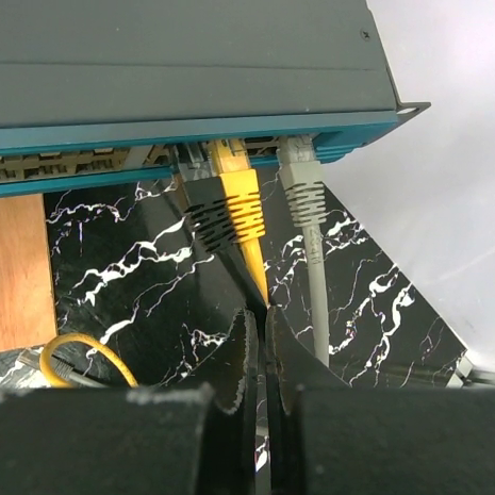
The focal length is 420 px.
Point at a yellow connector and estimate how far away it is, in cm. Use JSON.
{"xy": [228, 154], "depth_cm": 13.3}
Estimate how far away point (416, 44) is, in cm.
31.7
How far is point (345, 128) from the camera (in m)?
0.149
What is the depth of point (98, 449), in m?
0.031
